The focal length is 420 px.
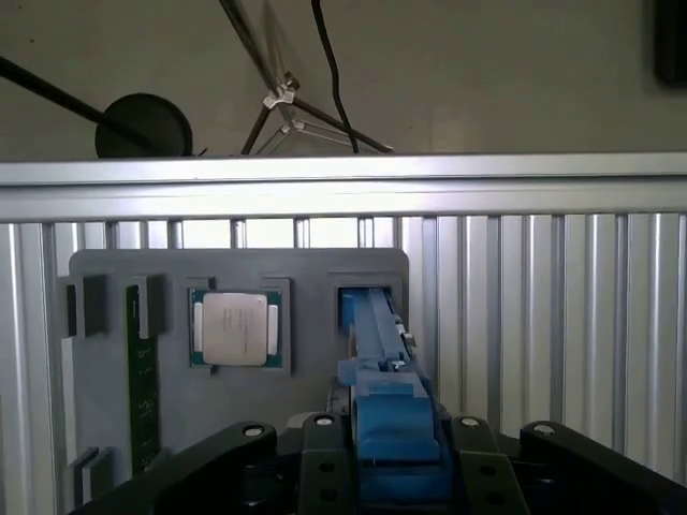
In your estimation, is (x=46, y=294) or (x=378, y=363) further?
(x=46, y=294)

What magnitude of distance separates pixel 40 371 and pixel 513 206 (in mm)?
315

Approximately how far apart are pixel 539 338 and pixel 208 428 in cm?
21.3

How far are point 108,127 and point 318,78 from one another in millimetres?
495

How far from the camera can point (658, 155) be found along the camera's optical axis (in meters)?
0.257

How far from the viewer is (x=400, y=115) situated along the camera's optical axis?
105.3cm

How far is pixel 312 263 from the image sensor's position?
0.252 metres

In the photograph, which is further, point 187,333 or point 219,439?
point 187,333

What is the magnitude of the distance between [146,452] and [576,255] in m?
0.287

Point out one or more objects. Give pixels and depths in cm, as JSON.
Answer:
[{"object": "green memory stick", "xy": [136, 381], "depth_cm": 23.7}, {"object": "square silver processor chip", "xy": [238, 327], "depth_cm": 24.0}, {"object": "disk", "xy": [389, 413], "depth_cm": 9.8}, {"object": "fixture", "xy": [311, 281], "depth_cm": 25.2}]

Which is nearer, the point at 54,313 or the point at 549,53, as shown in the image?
the point at 54,313

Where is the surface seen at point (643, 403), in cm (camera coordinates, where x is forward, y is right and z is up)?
(26.4, 18.9, -9.1)

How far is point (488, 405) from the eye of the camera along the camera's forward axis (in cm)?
26.4

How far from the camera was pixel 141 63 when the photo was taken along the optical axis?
104.3 cm

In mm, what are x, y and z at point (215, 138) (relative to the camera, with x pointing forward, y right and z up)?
(1050, -327, 304)

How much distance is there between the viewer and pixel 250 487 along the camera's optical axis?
0.308 feet

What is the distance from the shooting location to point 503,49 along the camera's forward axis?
41.42 inches

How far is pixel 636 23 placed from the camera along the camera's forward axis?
1.060 meters
